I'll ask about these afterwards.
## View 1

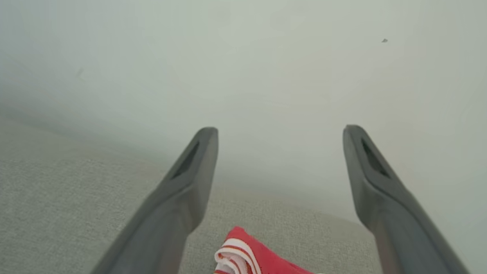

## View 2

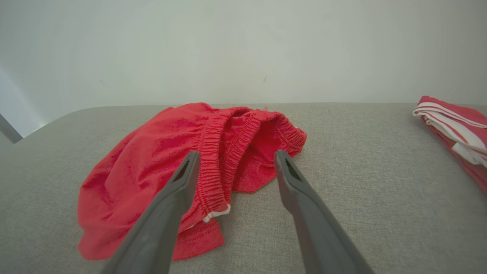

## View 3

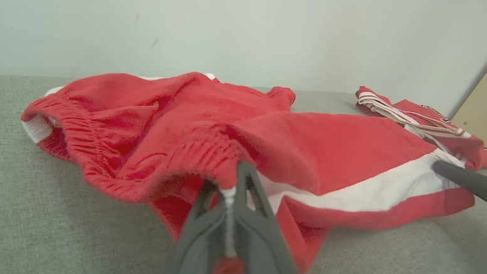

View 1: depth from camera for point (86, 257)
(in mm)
276 mm

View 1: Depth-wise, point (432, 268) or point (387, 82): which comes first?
Point (432, 268)

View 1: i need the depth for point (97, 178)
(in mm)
353 mm

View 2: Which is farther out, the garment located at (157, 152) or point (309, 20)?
Point (309, 20)

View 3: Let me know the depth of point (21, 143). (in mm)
199 mm

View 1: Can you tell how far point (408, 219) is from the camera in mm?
70 mm

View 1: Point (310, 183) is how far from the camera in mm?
512 mm

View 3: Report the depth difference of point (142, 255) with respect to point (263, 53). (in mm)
-493 mm

